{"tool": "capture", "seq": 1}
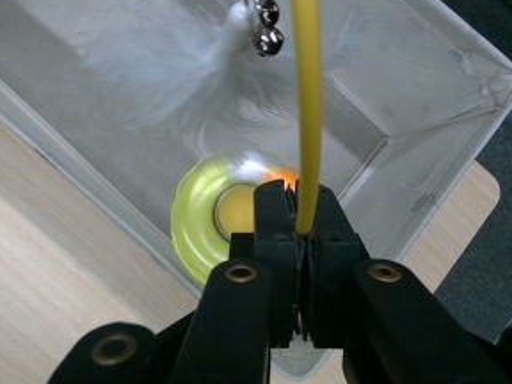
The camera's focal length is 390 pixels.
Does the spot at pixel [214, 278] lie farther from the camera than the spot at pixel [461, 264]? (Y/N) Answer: N
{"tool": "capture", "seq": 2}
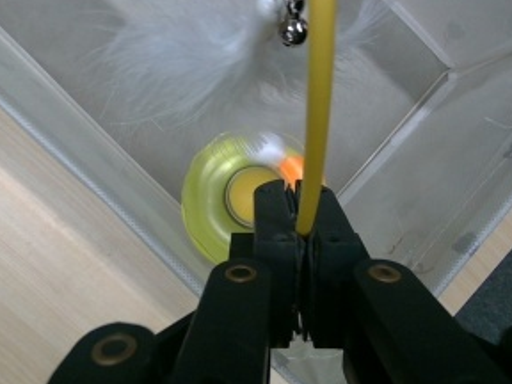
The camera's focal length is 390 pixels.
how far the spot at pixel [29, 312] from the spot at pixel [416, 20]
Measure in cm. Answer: 43.8
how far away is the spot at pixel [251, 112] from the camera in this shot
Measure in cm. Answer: 34.9
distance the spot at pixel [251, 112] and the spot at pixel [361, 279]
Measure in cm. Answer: 29.1
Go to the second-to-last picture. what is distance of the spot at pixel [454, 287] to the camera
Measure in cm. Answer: 114.0
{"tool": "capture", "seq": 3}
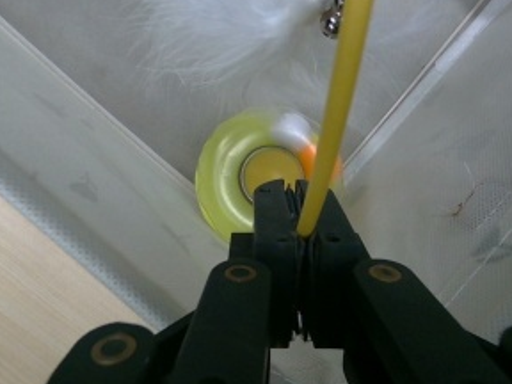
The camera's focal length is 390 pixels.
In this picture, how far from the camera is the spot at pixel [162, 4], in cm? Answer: 26.4
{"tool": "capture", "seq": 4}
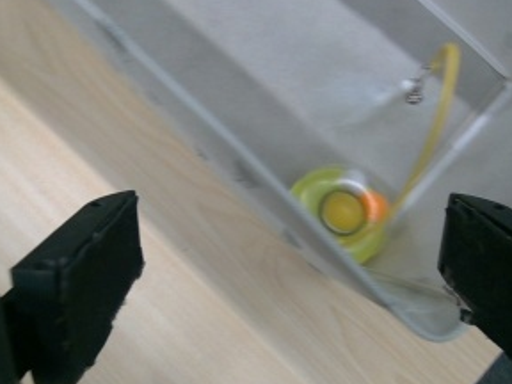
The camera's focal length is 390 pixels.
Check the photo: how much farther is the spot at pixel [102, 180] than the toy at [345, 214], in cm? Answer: 5.6
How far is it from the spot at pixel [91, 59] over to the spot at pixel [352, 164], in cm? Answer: 28.1
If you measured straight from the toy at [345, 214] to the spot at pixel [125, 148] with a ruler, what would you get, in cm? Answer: 21.9
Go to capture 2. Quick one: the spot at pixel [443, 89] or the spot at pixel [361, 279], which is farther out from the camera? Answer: spot at pixel [443, 89]
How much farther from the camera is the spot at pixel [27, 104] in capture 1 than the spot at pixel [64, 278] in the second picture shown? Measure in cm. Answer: 7.8
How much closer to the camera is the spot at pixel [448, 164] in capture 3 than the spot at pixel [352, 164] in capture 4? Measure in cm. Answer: 20.0
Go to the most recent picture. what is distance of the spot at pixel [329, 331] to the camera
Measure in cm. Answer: 36.0
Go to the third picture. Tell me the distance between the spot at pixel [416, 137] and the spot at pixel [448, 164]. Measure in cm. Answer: 6.0
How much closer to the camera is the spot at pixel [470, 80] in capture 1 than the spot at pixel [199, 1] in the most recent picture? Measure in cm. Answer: 6.6
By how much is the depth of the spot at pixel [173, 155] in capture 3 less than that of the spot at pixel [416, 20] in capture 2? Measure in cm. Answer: 7.7
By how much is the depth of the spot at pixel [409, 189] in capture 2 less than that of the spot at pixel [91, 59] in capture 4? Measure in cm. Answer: 12.5
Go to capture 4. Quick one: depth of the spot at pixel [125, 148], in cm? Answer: 37.7
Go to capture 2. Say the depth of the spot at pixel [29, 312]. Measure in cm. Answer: 34.1
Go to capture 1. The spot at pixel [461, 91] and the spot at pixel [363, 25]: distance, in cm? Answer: 11.0
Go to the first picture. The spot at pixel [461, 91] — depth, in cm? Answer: 33.7
